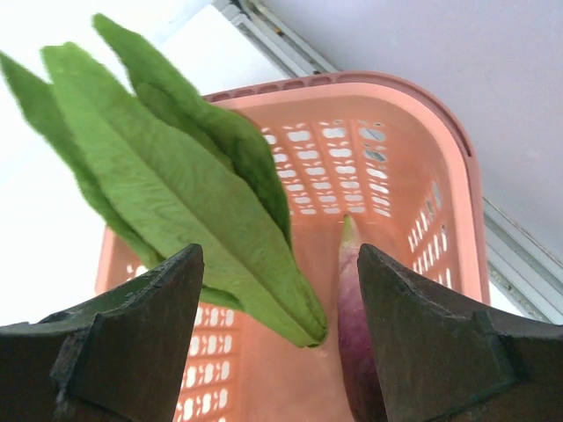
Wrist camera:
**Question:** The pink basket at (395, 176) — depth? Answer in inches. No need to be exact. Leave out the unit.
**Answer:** 9

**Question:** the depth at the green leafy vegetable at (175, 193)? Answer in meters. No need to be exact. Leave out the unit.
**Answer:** 0.18

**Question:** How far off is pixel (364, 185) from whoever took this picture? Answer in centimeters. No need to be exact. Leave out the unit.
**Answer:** 26

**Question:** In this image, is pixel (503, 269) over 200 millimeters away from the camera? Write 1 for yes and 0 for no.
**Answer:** 1

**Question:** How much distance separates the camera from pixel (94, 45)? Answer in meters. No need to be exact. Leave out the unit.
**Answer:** 0.46

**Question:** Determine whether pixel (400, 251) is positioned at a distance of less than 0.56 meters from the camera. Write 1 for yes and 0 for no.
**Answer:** 1

